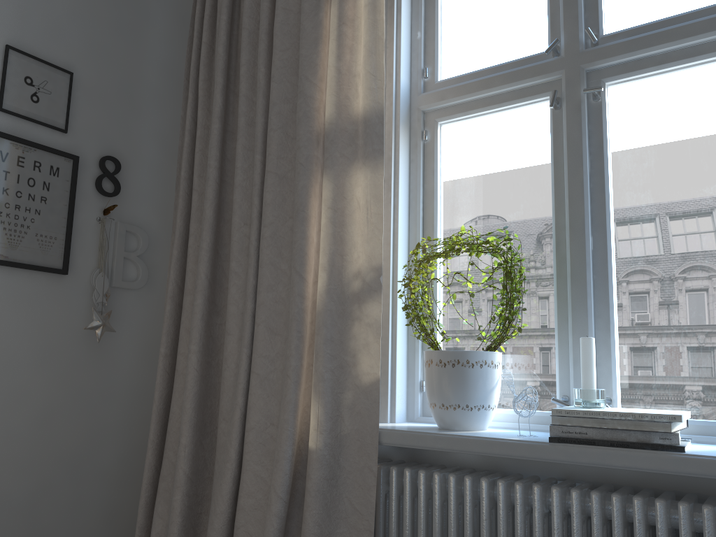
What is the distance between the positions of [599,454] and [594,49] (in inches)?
43.0

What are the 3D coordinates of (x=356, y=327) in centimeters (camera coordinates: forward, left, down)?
(170, 0, 13)

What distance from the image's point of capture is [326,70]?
191 cm

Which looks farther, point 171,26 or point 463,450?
point 171,26

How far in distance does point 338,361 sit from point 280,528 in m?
0.46

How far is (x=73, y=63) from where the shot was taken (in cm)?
217

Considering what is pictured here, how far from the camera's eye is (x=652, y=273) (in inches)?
63.1

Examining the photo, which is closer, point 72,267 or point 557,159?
point 557,159

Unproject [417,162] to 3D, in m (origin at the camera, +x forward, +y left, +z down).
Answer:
(2.00, -0.19, -0.38)

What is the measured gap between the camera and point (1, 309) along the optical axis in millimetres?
1919

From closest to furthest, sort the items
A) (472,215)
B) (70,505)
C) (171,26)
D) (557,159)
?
(557,159) → (472,215) → (70,505) → (171,26)

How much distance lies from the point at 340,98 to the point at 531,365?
943 mm

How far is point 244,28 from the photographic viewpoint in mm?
2098

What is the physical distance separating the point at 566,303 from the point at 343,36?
1.01 metres

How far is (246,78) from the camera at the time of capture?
2.07 metres

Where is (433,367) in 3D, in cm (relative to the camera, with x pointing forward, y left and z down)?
(167, -20, 24)

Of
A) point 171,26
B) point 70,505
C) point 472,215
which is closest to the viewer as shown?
point 472,215

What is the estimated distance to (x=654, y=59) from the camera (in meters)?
1.65

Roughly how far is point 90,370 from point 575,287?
161cm

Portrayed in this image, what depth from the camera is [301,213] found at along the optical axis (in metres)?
1.77

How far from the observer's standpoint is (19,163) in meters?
1.98

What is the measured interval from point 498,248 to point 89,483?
5.16 ft

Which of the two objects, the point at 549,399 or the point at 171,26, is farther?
the point at 171,26
